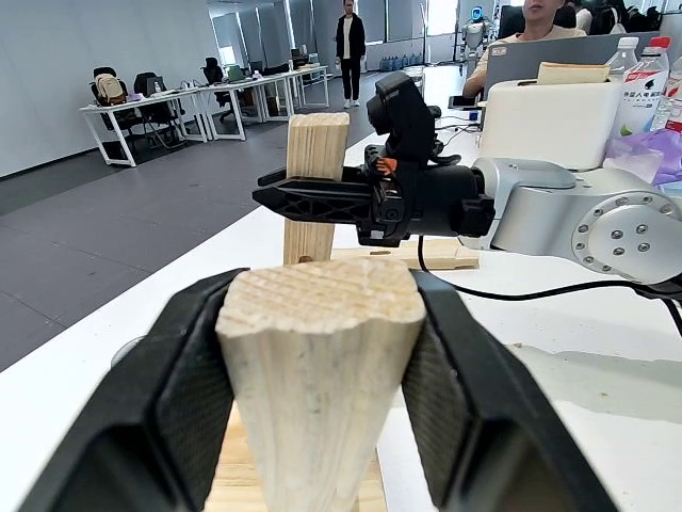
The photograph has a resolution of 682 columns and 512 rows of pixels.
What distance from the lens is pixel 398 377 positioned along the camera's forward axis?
0.08m

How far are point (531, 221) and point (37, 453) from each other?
45.4cm

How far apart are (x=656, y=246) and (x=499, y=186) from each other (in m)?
0.10

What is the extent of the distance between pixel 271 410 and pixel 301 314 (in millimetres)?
27

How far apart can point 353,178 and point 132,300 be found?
42.6 centimetres

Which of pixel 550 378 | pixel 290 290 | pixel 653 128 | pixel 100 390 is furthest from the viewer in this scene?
pixel 653 128

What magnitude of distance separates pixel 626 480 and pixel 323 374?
0.28 m

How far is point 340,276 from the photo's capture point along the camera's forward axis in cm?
8.2

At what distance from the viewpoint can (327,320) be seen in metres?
0.07

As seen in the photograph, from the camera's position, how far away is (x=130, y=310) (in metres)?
0.46

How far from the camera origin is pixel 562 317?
359mm

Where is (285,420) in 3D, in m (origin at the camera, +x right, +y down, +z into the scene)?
(-0.013, 0.038, 0.080)

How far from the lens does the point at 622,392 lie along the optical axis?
0.28 m

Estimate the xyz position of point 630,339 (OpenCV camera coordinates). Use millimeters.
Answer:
(296, 73, 324)

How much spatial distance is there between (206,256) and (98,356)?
23.4cm

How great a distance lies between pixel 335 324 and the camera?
0.07 m

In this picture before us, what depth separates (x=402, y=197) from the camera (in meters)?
0.20

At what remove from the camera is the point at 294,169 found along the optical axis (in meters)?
0.22

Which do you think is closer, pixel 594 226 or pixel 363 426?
pixel 363 426

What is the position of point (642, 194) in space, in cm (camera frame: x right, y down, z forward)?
(18.3, -4.3, 19.2)

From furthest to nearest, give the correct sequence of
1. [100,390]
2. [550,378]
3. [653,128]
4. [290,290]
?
[653,128] → [550,378] → [290,290] → [100,390]

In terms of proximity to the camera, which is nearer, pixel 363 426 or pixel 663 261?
pixel 363 426
